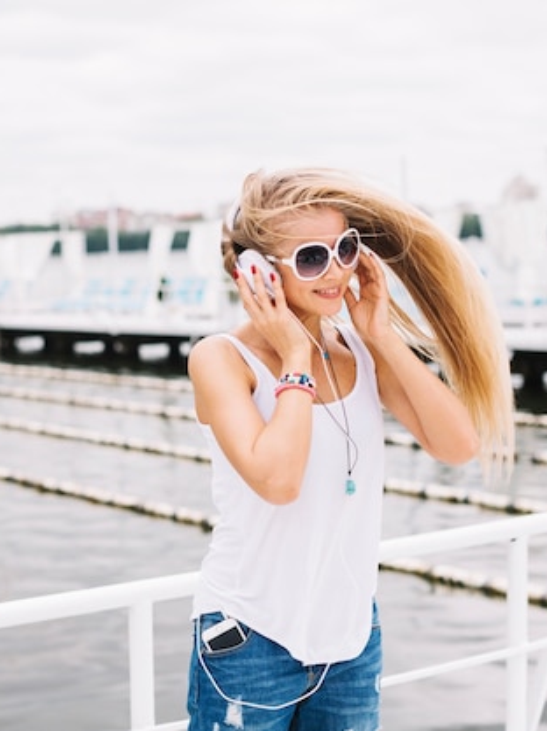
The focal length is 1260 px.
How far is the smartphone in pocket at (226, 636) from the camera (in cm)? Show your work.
Opposite edges: (202, 645), (243, 627)
Real span ≈ 7.1 cm
Span in the image = sqrt((243 - 202)^2 + (645 - 627)^2) = 45 px
Distance = focal length * real span / span in the image = 1260 * 7.1 / 45 = 198.8 cm
